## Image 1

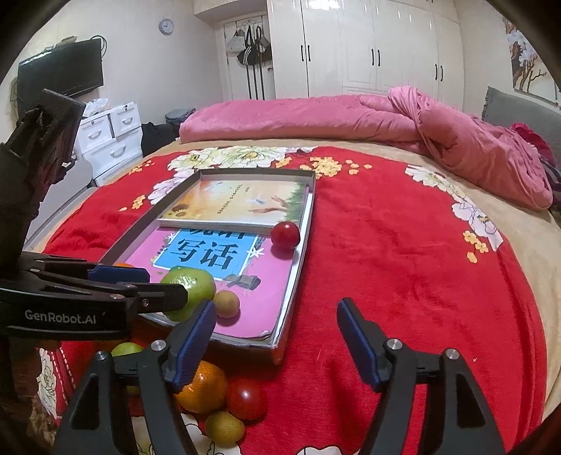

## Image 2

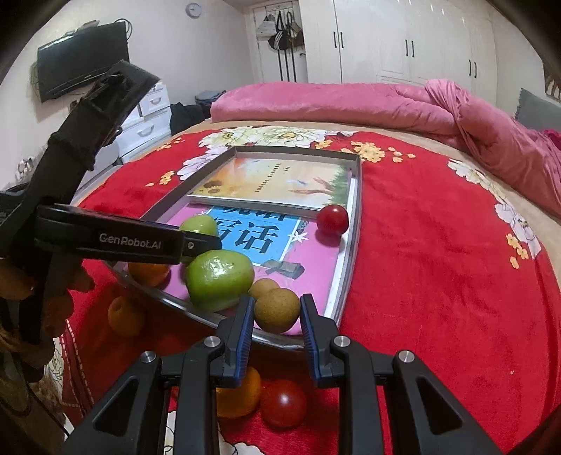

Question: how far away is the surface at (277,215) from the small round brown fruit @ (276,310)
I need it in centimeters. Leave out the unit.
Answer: 15.1

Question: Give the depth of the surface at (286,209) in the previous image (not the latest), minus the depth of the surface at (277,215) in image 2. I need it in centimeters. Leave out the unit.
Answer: 4.6

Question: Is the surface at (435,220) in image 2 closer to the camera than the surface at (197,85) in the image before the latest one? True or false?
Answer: true

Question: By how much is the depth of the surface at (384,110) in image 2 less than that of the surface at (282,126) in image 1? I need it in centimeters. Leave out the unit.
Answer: 13.0

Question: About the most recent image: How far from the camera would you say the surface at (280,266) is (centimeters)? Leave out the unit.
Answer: 18.8

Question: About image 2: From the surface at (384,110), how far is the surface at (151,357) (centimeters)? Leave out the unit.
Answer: 74.4

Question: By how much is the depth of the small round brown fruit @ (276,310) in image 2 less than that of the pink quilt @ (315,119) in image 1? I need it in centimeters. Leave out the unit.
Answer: 51.3

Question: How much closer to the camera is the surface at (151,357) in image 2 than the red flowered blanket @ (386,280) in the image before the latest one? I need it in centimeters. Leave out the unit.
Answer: 13.1

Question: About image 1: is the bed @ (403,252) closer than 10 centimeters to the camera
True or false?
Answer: false

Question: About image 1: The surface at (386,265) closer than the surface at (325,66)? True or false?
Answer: true

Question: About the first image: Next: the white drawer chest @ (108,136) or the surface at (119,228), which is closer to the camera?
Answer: surface at (119,228)

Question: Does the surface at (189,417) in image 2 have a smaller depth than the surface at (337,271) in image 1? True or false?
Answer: true

